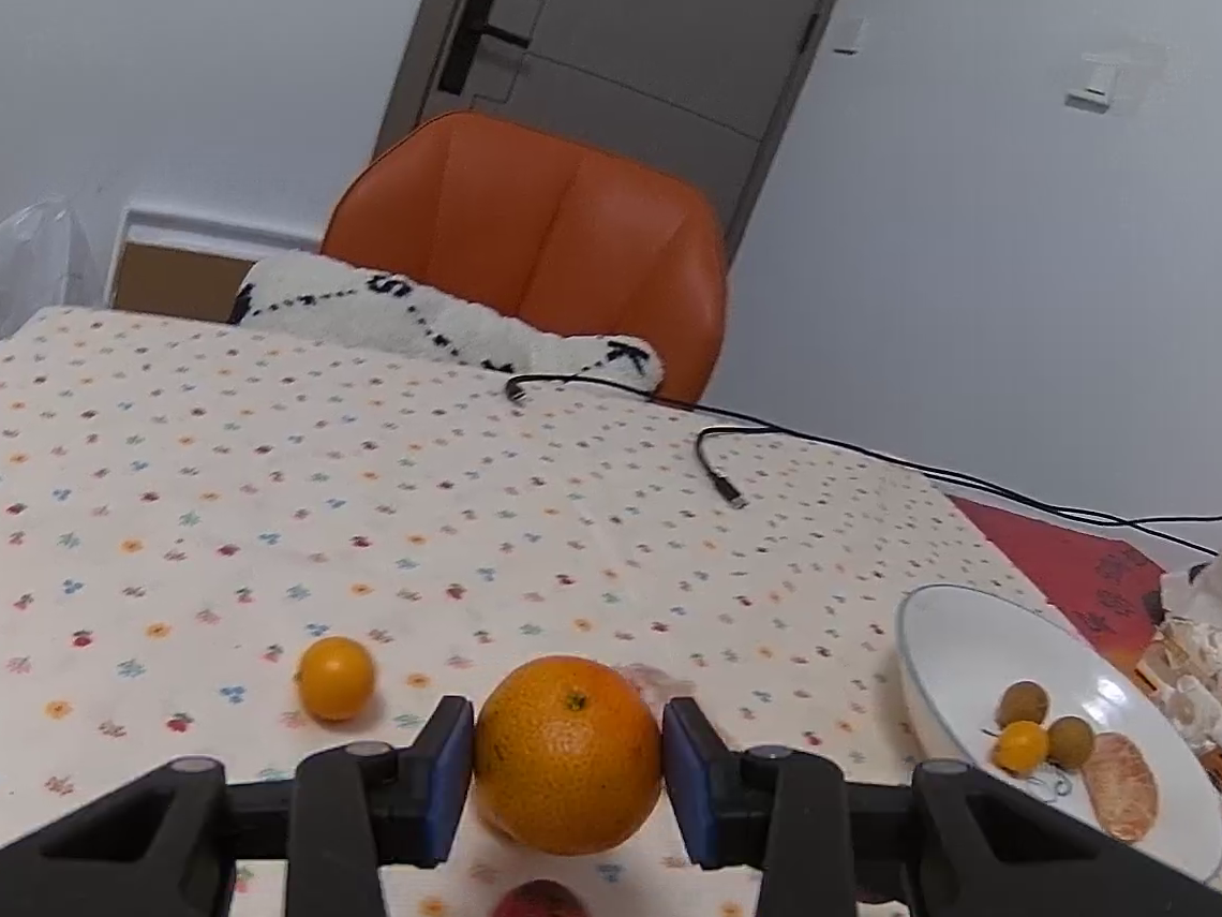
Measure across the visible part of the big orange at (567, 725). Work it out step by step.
Actual span ≈ 4.0 cm
Edge pixels: (567, 655), (567, 856)
Span in pixels = 856 - 655 = 201 px
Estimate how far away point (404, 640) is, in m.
0.272
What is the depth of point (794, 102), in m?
1.640
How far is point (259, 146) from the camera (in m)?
1.391
